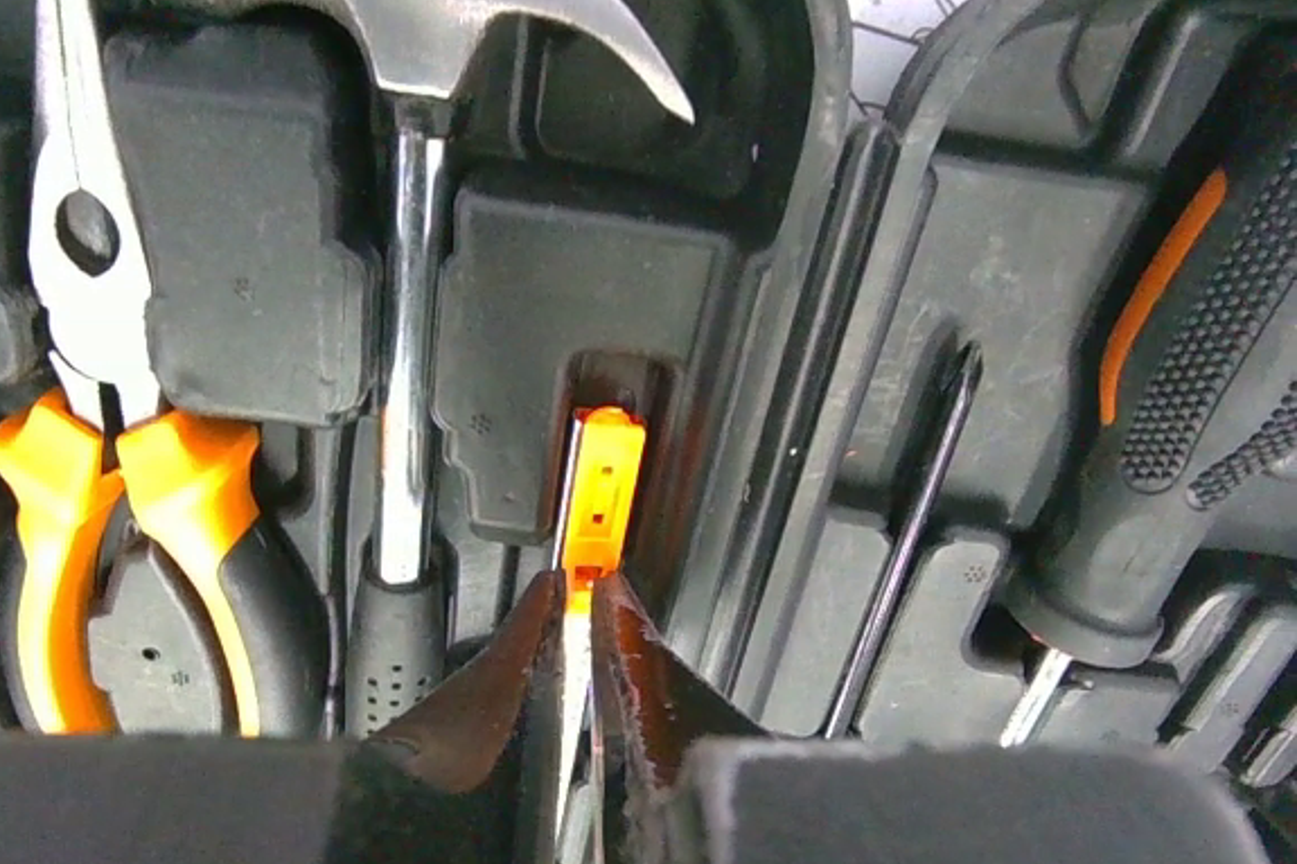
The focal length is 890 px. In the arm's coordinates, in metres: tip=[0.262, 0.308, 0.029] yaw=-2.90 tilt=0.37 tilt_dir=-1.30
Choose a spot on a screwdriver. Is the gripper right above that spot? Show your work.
Screwdriver: pixel (1198, 362)
Going straight down, the gripper lands at: (579, 579)
Offset right in the image ~ 0.088 m
Offset up in the image ~ 0.042 m
Image right, in the arm's axes = (cos(yaw), sin(yaw)) = (cos(-2.90), sin(-2.90)) = (-0.971, -0.239)
Image up, in the arm's axes = (-sin(yaw), cos(yaw)) = (0.239, -0.971)
Move = offset right * image right + offset up * image up = 0.088 * (-0.971, -0.239) + 0.042 * (0.239, -0.971) = (-0.075, -0.062) m
Target = tip + move = (0.262, 0.308) + (-0.075, -0.062) = (0.187, 0.246) m
Length of the move = sqrt((-0.075)**2 + (-0.062)**2) = 0.097 m
Lined up (within 0.02 m)? 0.097 >= 0.02, so no
